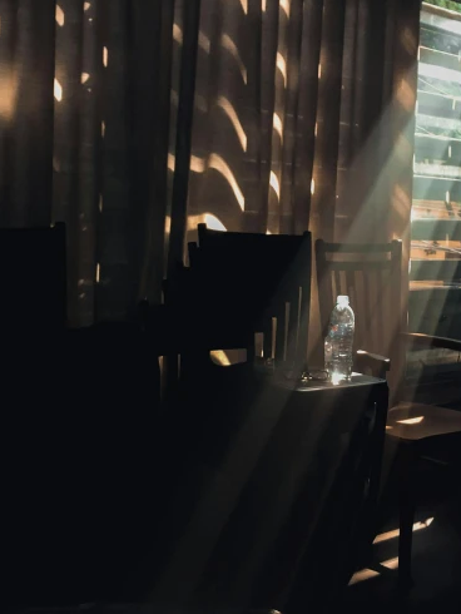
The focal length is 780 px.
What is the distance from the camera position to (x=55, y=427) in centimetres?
177

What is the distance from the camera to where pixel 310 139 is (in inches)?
107

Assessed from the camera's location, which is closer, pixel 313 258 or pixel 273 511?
pixel 273 511

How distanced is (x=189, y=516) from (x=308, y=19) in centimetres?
171

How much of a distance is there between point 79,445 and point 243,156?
117 cm

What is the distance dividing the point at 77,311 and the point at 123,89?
0.66 m

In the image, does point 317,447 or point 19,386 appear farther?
point 317,447

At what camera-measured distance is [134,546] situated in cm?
204

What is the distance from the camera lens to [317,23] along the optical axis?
269cm

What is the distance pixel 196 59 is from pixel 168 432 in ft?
3.77

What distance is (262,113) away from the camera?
2.60 metres

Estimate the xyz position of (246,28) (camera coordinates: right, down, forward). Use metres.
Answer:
(0.05, -0.90, 2.54)

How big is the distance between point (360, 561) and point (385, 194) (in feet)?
4.48

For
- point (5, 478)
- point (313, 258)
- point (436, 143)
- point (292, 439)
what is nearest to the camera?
point (5, 478)

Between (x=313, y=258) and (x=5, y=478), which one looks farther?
(x=313, y=258)

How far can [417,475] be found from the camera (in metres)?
2.30

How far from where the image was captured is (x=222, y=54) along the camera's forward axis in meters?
2.52

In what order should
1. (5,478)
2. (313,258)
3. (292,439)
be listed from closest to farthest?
(5,478)
(292,439)
(313,258)

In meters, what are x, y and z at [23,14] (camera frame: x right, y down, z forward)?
(-0.55, -0.78, 2.13)

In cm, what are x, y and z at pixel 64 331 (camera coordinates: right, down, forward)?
(-41, 6, 191)

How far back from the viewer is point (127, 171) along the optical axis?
2.32m

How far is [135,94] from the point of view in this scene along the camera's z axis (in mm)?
2332

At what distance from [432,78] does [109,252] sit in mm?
1764
